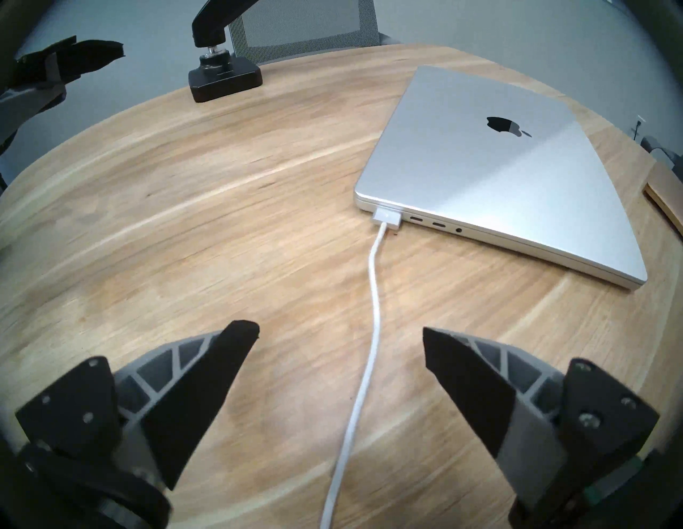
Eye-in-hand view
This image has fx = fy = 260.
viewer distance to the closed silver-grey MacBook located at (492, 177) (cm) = 18.3
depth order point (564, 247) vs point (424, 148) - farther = point (424, 148)
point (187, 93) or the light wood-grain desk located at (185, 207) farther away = point (187, 93)
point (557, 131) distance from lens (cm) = 23.5
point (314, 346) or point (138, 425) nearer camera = point (138, 425)
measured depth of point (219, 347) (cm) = 8.4
